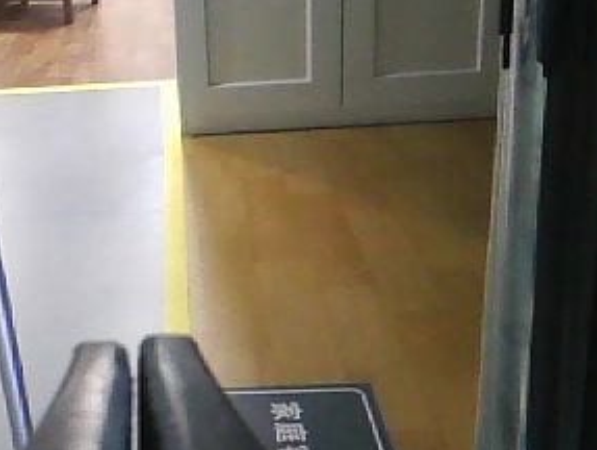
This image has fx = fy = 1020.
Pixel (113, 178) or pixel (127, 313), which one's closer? pixel (127, 313)
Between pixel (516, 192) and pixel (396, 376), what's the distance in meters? roughly 0.99 m
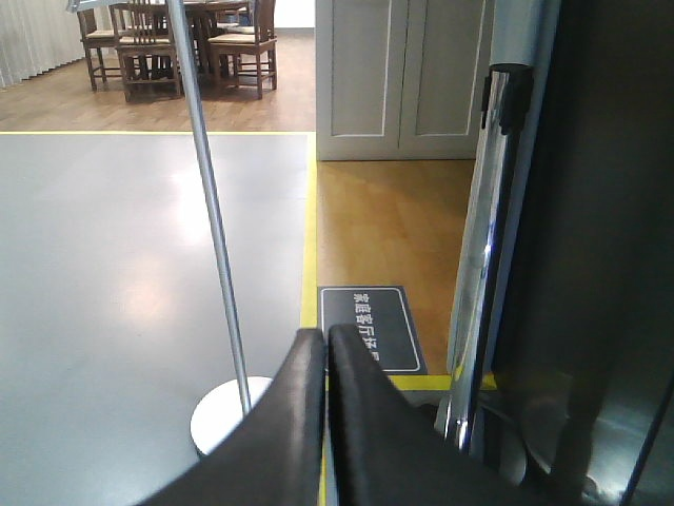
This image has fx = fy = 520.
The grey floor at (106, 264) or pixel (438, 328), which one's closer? pixel (438, 328)
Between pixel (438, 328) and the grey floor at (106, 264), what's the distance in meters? roughly 1.28 m
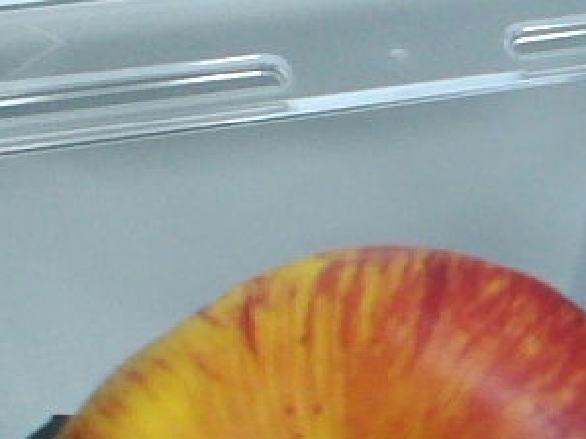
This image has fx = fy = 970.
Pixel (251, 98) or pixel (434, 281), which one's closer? pixel (434, 281)
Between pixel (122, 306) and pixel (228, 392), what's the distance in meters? roughly 0.31 m
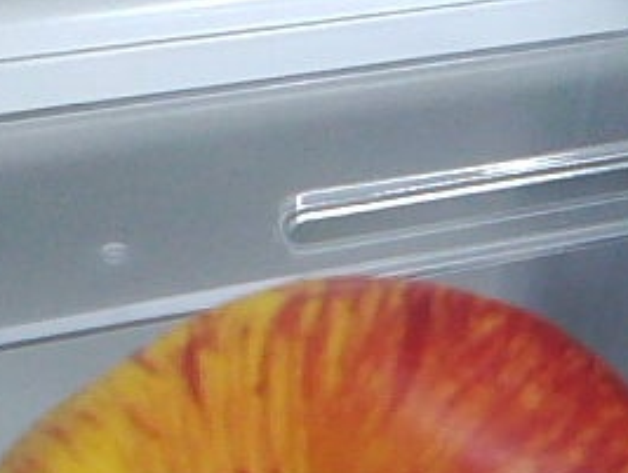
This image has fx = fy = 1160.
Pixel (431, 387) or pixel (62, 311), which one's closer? pixel (431, 387)
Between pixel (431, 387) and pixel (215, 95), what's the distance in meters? roughly 0.15 m
